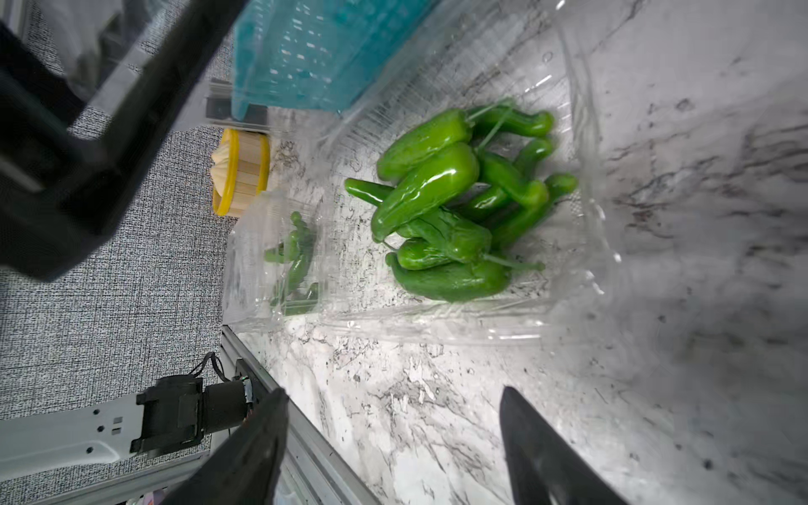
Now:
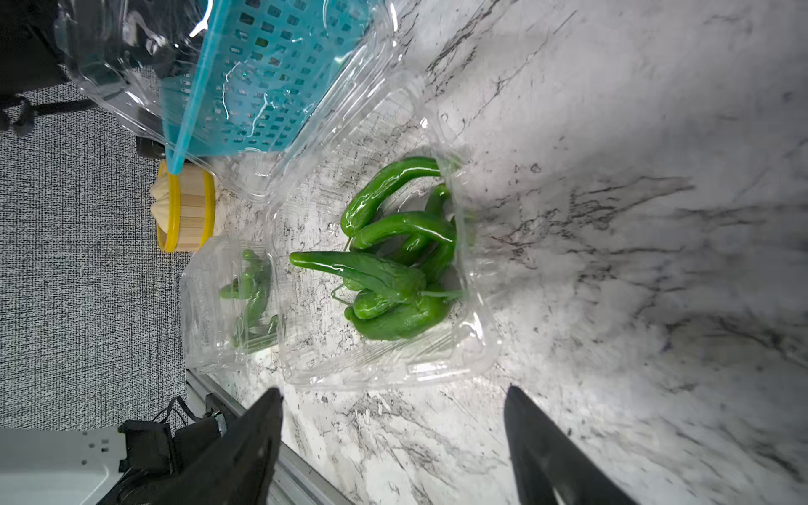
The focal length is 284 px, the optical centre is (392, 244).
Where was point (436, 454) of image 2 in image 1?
[489, 460]
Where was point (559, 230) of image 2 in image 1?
[717, 185]
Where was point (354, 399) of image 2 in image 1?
[391, 381]
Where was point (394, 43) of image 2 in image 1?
out of view
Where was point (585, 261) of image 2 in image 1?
[762, 227]
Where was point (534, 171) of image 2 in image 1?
[682, 109]
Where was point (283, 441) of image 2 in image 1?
[306, 416]
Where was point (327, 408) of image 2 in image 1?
[358, 388]
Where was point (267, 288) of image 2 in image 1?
[310, 255]
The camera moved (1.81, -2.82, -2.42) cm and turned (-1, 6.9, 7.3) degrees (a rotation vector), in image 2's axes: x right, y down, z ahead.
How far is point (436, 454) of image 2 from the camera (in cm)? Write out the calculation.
In image 1: (489, 460)
Lens distortion: small, but non-square pixels can throw off triangulation
Estimated depth: about 18.3 cm
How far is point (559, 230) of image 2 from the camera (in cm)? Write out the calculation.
In image 1: (717, 185)
Lens distortion: small
Without the rotation = (717, 185) rotated by (1, -6.9, -7.3) degrees = (640, 152)
Disparity in x = 640 - 559 = 81 px
Pixels from centre = 640 - 392 = 248 px
Depth = (focal length * move right - pixels from centre * move ahead) / disparity = (284 * 1.81 - 248 * (-2.42)) / 81 = (514.04 - (-600.16)) / 81 = 1114.2 / 81 = 13.8 cm
